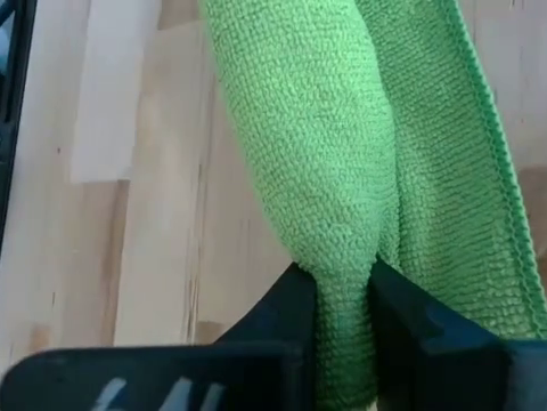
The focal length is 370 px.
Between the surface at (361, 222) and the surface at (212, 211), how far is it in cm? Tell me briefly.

Best guess: 6cm.

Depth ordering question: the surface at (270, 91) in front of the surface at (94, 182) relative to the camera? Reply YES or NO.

YES

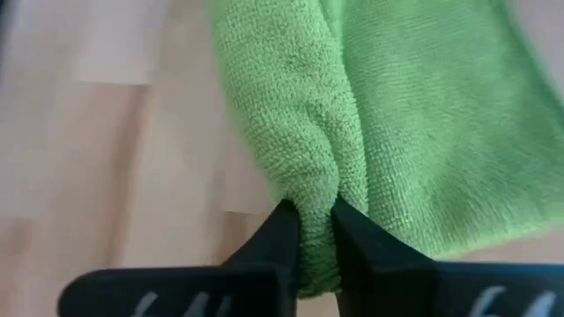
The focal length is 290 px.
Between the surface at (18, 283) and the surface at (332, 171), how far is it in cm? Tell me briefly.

Best guess: 13cm.

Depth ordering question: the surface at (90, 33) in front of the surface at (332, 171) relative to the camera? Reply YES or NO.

NO

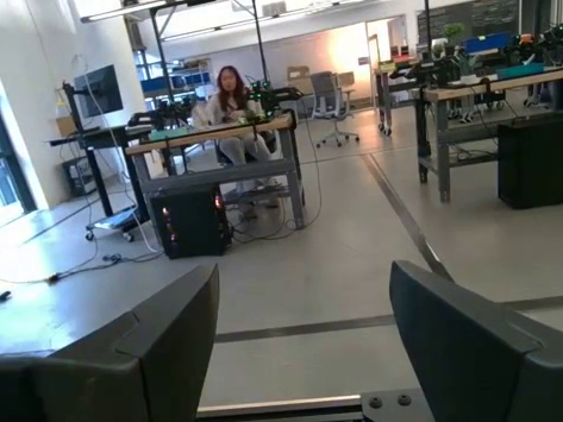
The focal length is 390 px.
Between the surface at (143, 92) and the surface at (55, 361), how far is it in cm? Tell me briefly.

Best guess: 540cm.

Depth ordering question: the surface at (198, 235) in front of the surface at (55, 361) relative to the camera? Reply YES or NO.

NO

